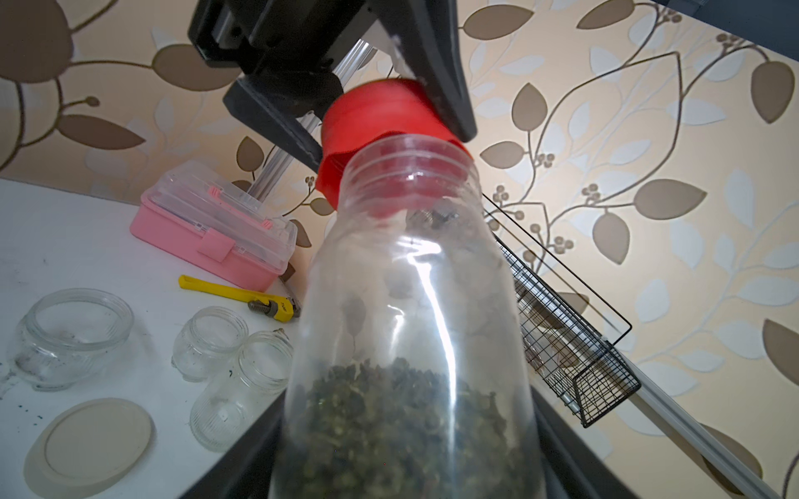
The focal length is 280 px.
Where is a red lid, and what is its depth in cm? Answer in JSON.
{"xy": [384, 108], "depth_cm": 12.1}
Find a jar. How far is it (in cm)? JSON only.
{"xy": [214, 331], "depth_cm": 41.3}
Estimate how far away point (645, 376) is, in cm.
46.3
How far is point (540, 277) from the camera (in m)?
0.53
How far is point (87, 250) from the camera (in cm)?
44.4
